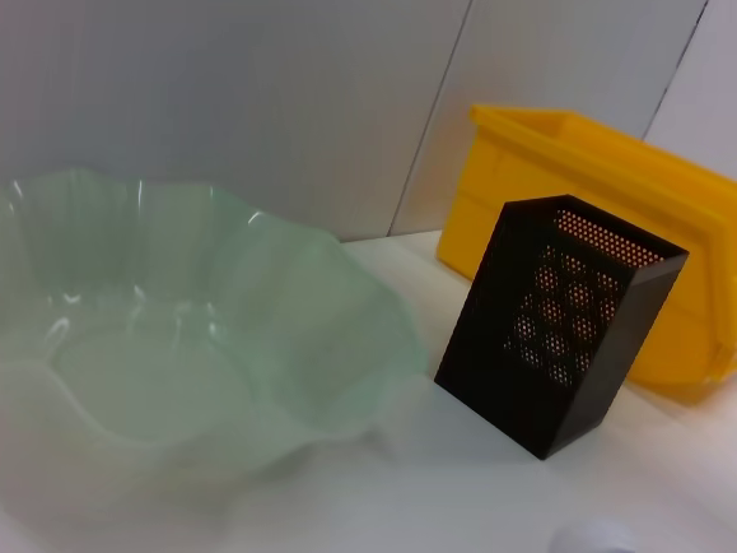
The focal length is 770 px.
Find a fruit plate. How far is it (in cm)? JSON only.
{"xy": [152, 351], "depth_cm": 37.0}
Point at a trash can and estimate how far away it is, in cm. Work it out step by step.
Position in the image: (610, 222)
Edges: (497, 427), (605, 212)
Span in the image = √((605 − 497)² + (427 − 212)²) = 241 px
Actual span ≈ 12.9 cm
Distance = focal length × actual span ÷ span in the image = 770 × 12.9 ÷ 241 = 41.2 cm
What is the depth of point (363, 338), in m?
0.36
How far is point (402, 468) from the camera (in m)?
0.35
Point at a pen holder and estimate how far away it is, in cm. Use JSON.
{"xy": [559, 324], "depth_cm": 36.7}
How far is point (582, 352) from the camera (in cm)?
36.1
